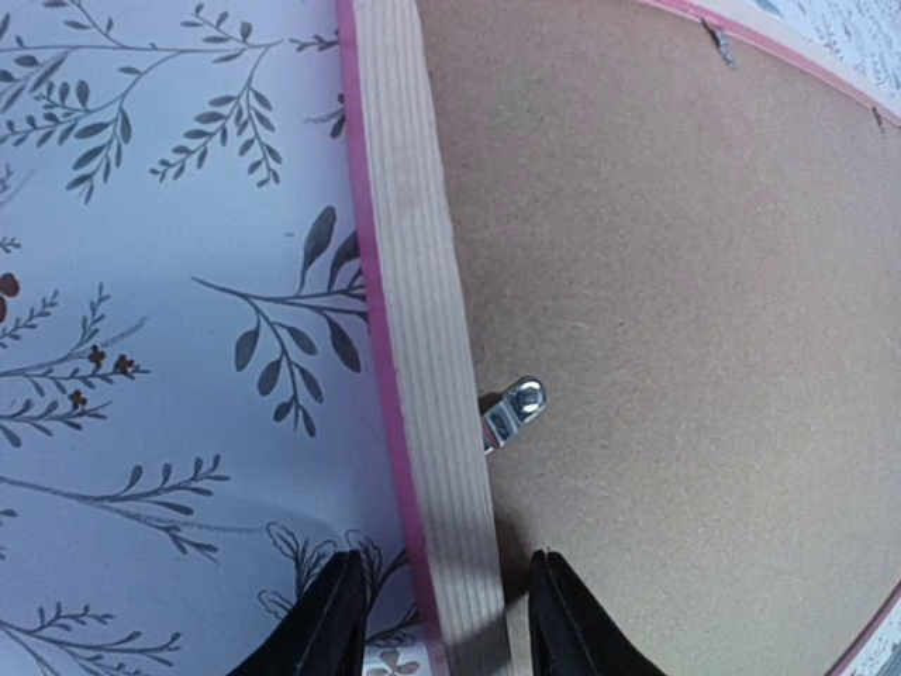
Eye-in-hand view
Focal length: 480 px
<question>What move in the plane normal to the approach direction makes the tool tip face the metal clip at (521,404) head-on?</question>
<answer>Approximately 0.017 meters to the right and 0.026 meters up.</answer>
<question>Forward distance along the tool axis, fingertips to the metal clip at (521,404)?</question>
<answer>Around 0.028 meters to go.</answer>
